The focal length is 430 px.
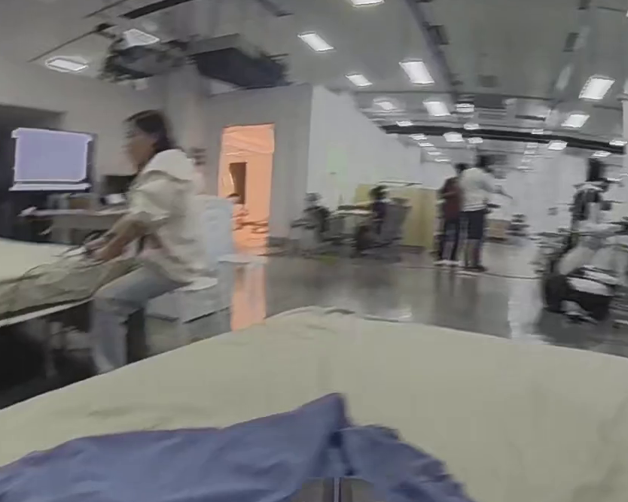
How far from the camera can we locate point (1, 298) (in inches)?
45.71

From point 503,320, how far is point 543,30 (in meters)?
6.63

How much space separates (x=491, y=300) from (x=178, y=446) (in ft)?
14.10

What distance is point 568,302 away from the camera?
3.54 meters

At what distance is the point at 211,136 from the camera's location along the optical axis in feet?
27.04

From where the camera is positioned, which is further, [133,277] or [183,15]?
[183,15]

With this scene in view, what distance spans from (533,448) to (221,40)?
7208 millimetres

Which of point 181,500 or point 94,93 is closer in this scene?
point 181,500

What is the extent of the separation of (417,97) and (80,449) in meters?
8.72

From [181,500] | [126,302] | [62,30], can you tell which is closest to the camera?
[181,500]

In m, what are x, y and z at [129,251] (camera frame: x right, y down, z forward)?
(-0.778, -0.010, 1.703)

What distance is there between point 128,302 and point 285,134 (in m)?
6.50

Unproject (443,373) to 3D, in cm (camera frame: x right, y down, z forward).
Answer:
(27.6, 26.0, 85.9)

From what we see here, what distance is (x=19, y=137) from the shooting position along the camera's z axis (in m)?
4.76

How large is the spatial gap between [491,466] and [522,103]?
29.137 feet

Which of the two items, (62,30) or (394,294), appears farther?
(62,30)

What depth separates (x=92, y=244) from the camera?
1.72 meters

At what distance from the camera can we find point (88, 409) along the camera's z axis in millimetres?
598

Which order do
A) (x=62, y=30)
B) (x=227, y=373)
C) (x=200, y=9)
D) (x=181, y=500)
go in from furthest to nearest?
(x=200, y=9) → (x=62, y=30) → (x=227, y=373) → (x=181, y=500)

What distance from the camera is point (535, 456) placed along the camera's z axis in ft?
1.69

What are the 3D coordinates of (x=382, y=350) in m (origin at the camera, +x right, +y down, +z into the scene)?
(0.165, 0.241, 1.009)

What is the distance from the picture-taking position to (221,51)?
6414 millimetres

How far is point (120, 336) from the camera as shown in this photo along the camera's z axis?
1.55 m
